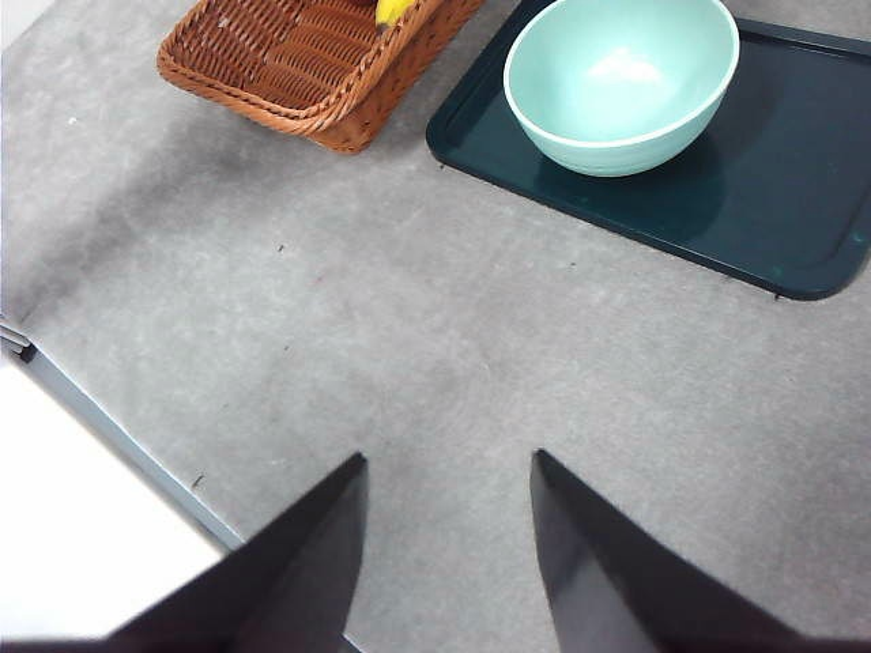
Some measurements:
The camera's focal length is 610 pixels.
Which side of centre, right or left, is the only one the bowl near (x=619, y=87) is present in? right
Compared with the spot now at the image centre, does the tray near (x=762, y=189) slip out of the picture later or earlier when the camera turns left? earlier
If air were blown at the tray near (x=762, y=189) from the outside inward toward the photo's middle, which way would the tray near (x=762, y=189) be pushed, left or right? left
